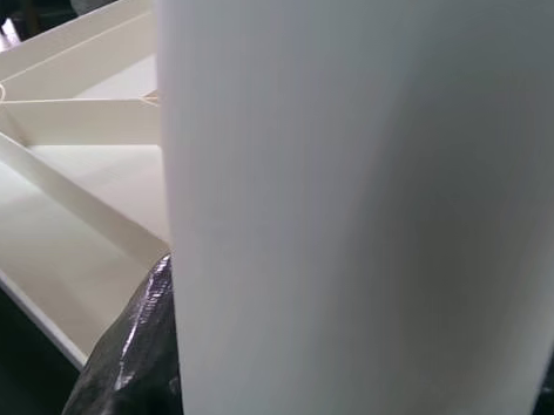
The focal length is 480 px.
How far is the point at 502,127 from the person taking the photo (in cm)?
4.9

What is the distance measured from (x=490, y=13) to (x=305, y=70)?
1.9cm

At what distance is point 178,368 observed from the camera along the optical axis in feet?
0.199

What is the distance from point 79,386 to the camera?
6.1cm

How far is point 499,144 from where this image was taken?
50 mm

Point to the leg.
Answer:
[363,213]

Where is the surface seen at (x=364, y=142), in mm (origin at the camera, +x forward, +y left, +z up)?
(50, -9, 7)

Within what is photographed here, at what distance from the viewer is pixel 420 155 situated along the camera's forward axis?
0.050m

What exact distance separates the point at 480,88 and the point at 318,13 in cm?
1.8

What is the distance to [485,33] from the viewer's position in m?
0.046

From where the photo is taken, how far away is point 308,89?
50 millimetres

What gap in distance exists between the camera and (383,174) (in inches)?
1.99

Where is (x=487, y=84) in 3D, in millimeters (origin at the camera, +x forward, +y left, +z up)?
(48, -21, 12)
